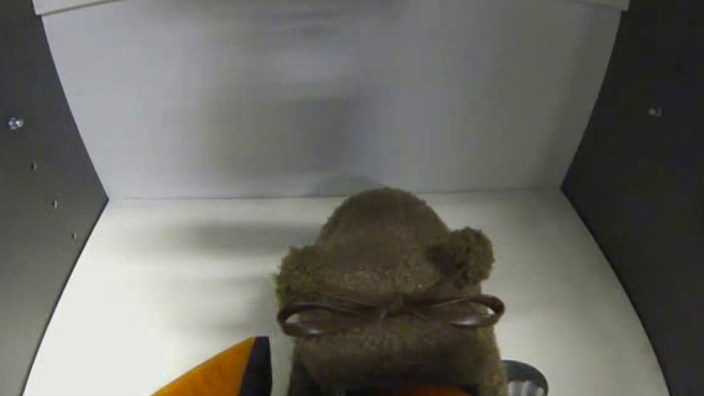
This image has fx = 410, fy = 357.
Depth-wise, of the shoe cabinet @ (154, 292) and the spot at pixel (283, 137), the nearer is the shoe cabinet @ (154, 292).
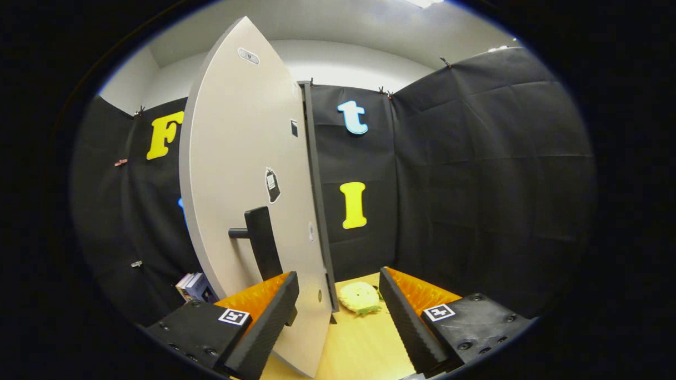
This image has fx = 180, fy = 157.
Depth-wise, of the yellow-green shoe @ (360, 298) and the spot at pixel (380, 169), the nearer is the yellow-green shoe @ (360, 298).
